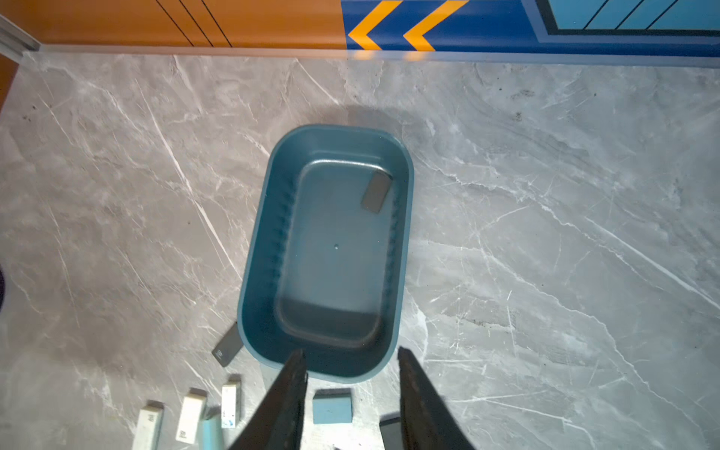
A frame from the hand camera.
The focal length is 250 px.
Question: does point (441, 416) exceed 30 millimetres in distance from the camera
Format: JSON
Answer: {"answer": true}

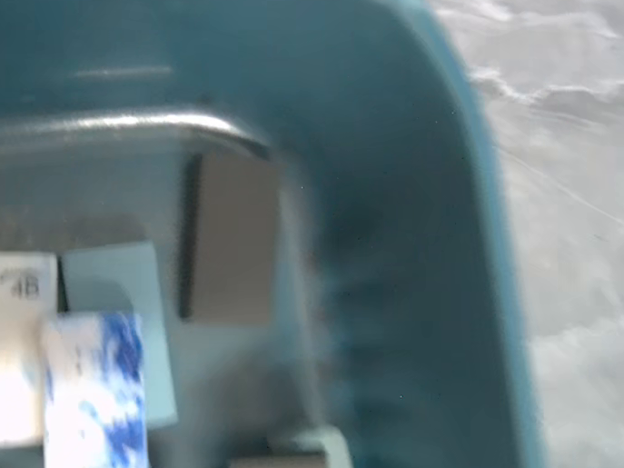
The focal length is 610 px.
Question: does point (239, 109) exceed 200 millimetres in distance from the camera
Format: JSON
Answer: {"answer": false}

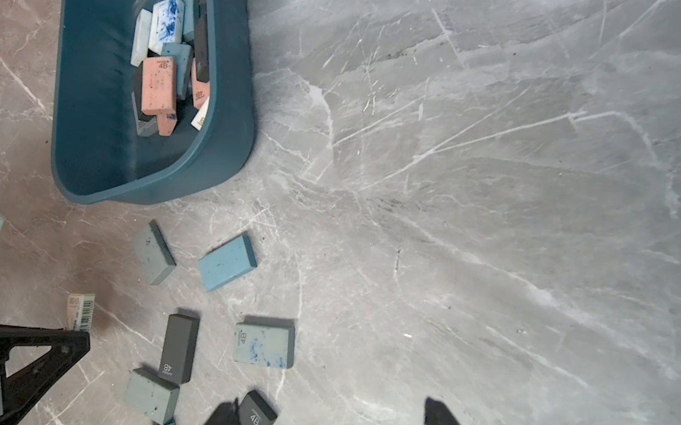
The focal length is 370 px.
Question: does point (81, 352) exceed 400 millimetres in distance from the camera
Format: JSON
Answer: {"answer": false}

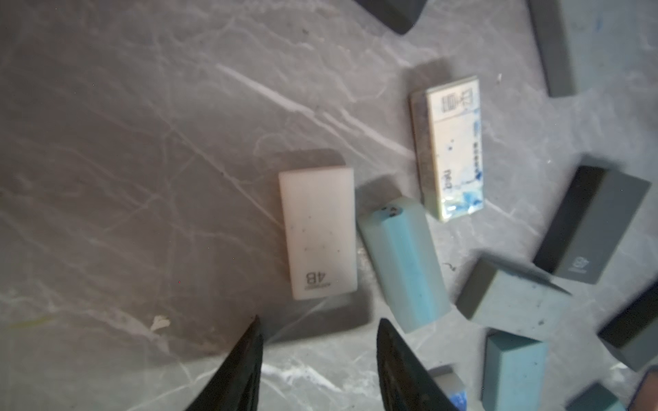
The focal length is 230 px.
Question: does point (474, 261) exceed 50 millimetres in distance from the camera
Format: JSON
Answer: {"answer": true}

